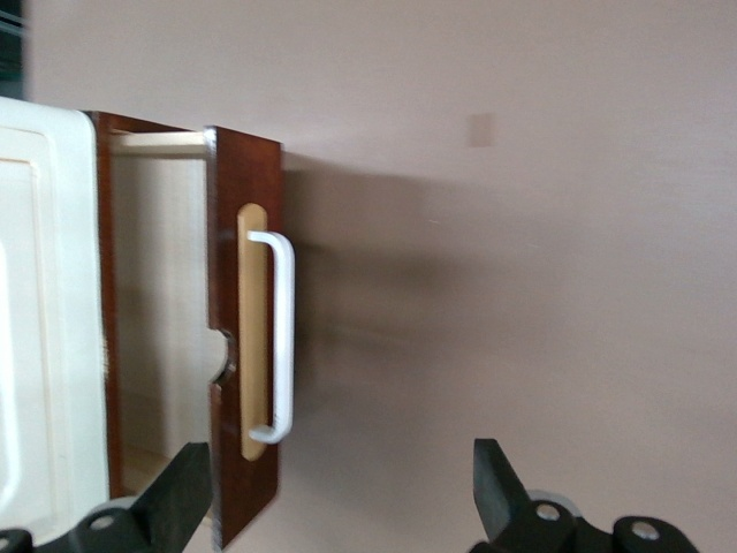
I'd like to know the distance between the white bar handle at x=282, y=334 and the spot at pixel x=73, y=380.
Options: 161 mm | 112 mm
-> 161 mm
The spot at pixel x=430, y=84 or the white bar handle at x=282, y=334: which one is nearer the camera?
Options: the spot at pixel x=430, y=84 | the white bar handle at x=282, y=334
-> the white bar handle at x=282, y=334
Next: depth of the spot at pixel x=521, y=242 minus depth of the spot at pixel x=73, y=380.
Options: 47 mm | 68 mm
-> 68 mm
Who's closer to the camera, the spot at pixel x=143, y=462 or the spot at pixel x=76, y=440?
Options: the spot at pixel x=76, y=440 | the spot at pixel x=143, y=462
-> the spot at pixel x=76, y=440
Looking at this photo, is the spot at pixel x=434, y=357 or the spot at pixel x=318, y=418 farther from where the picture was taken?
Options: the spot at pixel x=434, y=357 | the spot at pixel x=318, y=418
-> the spot at pixel x=318, y=418
